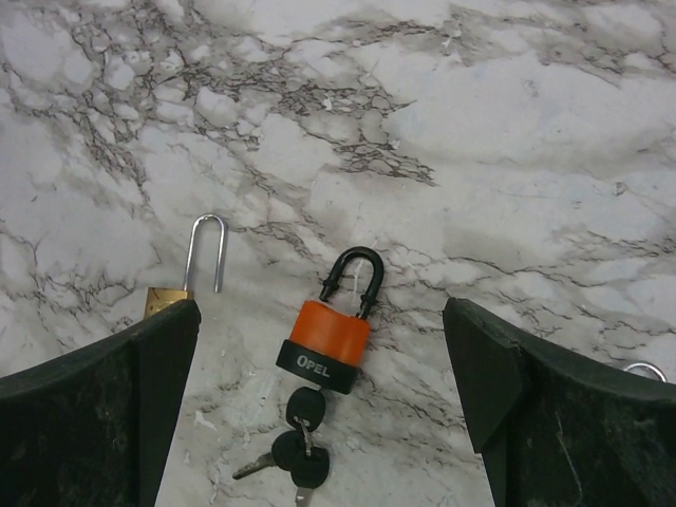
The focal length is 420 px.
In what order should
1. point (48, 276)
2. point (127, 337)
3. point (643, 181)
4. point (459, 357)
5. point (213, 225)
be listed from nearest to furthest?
point (127, 337) < point (459, 357) < point (643, 181) < point (213, 225) < point (48, 276)

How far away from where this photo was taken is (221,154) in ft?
0.954

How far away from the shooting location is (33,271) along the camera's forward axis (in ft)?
1.018

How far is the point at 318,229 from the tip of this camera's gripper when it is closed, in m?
0.123

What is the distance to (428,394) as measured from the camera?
0.238 meters

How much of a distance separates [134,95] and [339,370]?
0.258m

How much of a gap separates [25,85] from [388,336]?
1.174 feet

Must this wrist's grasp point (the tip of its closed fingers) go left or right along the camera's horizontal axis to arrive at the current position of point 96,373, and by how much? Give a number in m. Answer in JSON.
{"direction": "left", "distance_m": 0.044}

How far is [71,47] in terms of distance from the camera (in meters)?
0.336

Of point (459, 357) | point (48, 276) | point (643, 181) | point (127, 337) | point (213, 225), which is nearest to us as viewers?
point (127, 337)

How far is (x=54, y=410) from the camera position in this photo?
72mm

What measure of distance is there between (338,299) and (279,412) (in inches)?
3.08

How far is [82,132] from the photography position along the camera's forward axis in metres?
0.320

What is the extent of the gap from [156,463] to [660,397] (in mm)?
117

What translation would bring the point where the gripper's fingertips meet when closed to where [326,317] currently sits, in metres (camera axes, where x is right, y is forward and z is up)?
(-0.001, 0.087, -0.017)

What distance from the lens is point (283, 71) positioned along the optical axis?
291mm

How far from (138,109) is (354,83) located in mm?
166

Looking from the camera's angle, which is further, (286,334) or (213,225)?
(213,225)

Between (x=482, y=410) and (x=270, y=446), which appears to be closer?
(x=482, y=410)

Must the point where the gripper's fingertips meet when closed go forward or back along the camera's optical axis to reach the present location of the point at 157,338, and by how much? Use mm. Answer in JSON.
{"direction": "back", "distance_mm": 35}

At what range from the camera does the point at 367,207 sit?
0.263 m

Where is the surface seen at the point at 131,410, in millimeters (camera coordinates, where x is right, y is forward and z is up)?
(-50, 99, -37)

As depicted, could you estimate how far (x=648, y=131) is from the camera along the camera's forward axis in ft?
0.769

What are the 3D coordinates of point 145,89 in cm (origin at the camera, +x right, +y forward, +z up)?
(-14.8, 31.4, 12.7)

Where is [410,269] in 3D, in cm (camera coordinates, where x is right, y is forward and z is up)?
(4.2, 25.1, -0.9)

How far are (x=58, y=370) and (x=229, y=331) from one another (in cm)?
18.6
